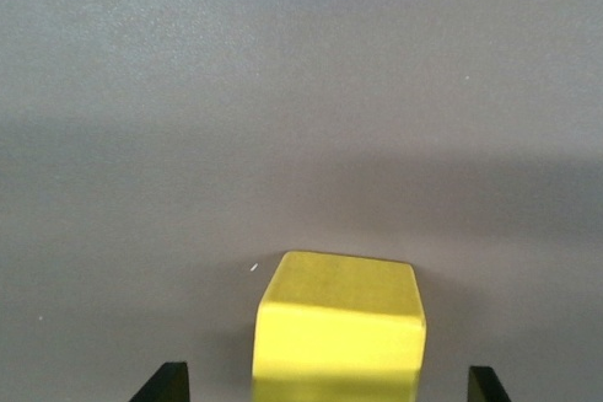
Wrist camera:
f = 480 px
how much to move the arm left or right and up or down so it lines up with the block near (340, 328)
[cm] Digits only. Positive means right and up.
(0.4, 2.6)
Quick one: depth of the block near (340, 328) in cm? Digits only.
14.0
